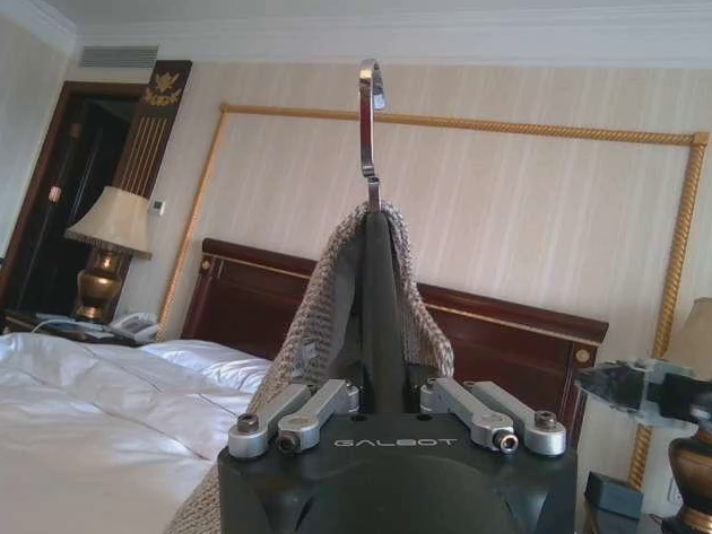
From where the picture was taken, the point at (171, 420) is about 105.1 centimetres away.
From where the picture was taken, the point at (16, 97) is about 303.8 centimetres away.
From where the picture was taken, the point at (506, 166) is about 197.6 centimetres away.
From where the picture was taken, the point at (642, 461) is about 157.1 centimetres away.
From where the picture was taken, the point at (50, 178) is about 320.1 centimetres away.
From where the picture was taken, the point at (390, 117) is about 222.9 centimetres away.
